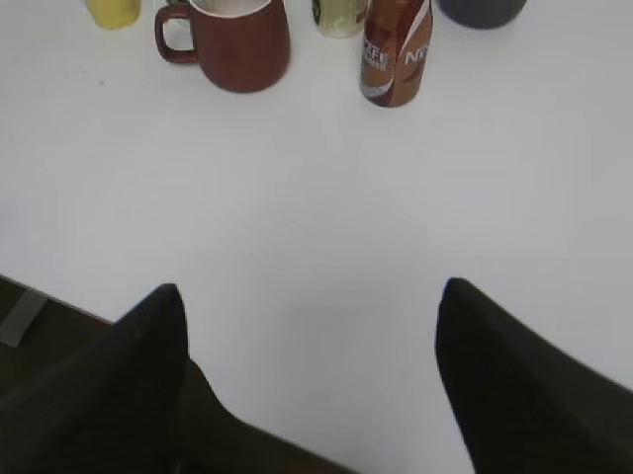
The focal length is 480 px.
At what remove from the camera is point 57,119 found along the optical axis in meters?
0.445

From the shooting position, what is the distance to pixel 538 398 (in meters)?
0.074

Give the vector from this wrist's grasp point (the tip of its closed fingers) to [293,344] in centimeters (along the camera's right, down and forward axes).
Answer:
(-1.6, 6.1, 21.6)

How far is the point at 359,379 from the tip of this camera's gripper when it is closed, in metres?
0.221

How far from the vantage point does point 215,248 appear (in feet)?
1.231

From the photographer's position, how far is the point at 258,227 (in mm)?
383

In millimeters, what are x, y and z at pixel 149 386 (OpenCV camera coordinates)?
(-33, 33, 96)

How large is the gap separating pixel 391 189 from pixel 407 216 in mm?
29

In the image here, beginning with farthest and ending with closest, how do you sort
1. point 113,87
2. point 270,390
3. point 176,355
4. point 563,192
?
point 113,87
point 563,192
point 270,390
point 176,355

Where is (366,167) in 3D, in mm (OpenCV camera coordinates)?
(40, -44, 409)

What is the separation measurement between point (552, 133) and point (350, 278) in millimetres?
223

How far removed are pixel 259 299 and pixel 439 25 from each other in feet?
1.108

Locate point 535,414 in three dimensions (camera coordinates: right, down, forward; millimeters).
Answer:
(33, 30, 75)

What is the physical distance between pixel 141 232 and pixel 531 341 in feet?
1.131

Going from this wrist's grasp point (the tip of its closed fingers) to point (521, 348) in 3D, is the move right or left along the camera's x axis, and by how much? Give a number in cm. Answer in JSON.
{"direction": "right", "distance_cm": 3.7}

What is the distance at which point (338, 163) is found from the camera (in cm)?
41.2

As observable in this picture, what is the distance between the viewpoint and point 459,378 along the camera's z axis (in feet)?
0.351

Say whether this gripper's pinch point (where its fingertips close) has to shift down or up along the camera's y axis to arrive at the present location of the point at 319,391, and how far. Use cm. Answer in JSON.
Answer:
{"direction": "down", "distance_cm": 8.9}

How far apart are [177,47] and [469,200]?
32.0 cm

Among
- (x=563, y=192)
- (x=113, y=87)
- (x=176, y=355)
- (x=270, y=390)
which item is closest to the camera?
(x=176, y=355)

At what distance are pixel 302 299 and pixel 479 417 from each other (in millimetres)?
259

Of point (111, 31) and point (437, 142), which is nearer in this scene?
point (437, 142)

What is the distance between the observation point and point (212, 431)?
1.025 feet

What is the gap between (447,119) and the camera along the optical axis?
432 mm

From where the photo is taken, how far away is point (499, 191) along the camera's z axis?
393 millimetres

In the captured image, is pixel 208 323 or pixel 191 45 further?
pixel 191 45

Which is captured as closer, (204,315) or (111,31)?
(204,315)
